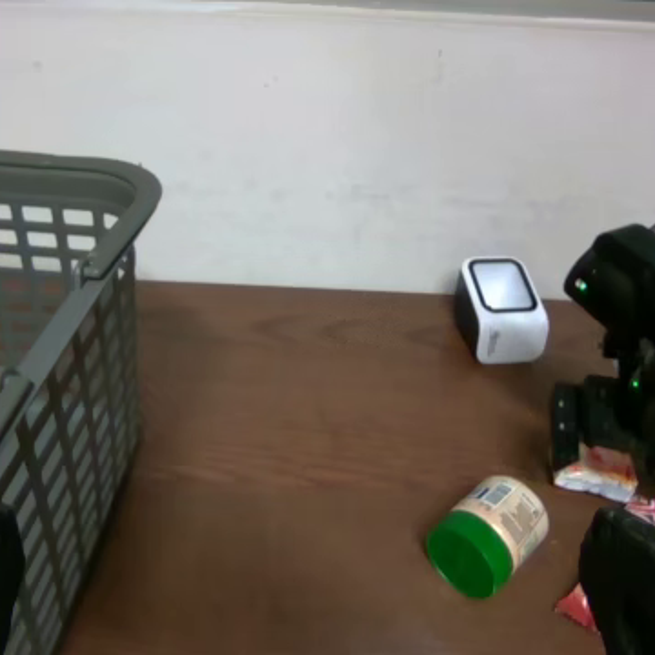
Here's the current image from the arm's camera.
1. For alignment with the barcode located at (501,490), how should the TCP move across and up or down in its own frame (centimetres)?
right by 16.8, down by 26.1
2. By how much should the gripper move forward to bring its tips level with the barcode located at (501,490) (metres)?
0.307
